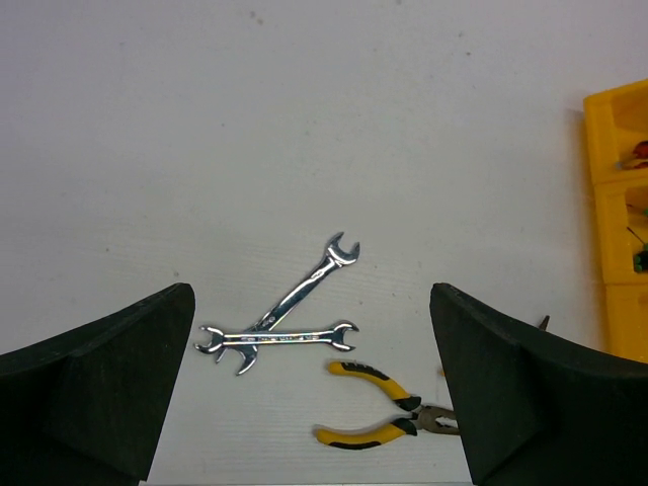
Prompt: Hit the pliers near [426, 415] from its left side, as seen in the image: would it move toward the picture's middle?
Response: no

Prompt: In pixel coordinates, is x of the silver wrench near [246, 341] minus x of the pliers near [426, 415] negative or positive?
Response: negative

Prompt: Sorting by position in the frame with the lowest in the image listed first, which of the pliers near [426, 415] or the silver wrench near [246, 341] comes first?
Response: the pliers

